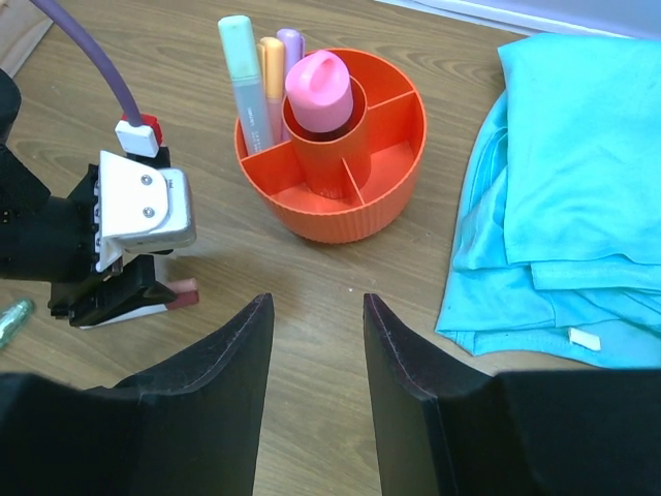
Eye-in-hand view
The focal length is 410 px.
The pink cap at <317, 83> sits 16.1 centimeters from the gripper's fingertips.
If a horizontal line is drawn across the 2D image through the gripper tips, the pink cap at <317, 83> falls above it.
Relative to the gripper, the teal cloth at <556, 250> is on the right.
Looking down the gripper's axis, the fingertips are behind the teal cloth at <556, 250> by 13.7 centimeters.
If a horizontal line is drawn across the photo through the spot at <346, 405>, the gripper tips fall above it.
